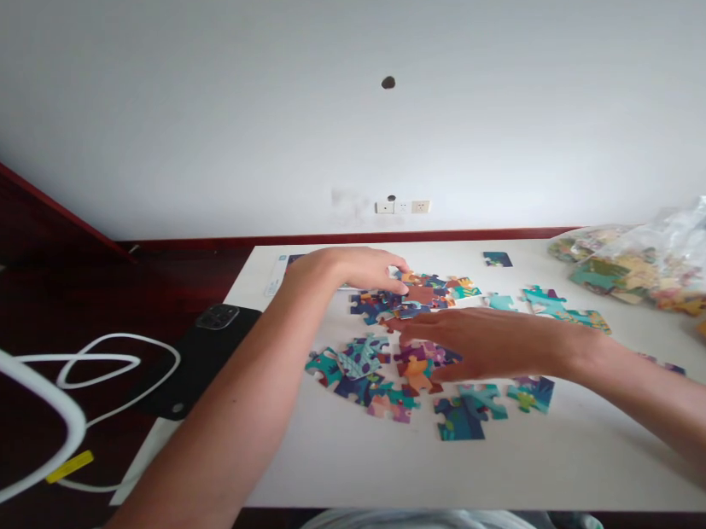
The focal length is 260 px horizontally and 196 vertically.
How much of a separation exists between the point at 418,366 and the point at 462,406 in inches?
2.71

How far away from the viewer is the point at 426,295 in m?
0.394

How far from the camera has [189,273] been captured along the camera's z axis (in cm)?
161.5

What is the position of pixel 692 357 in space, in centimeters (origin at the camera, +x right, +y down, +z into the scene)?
(42.1, 15.3, 28.6)

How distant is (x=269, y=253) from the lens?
0.533 meters

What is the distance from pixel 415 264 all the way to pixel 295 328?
0.931ft

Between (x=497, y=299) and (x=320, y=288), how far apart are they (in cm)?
29.0

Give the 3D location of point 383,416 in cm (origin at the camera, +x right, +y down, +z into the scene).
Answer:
(3.4, 21.8, 28.3)

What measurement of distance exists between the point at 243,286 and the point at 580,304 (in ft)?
1.765

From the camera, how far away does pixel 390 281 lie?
305mm

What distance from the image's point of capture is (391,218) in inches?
53.96

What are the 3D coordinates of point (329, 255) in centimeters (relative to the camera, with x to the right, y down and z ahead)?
(-2.1, -1.1, 25.1)

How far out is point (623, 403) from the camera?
0.167 metres

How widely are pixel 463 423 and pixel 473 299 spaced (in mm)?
206

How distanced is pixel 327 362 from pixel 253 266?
0.924 feet

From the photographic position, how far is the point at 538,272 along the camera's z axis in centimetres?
41.5

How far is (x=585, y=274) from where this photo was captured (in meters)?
0.382

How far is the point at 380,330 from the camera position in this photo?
368 mm
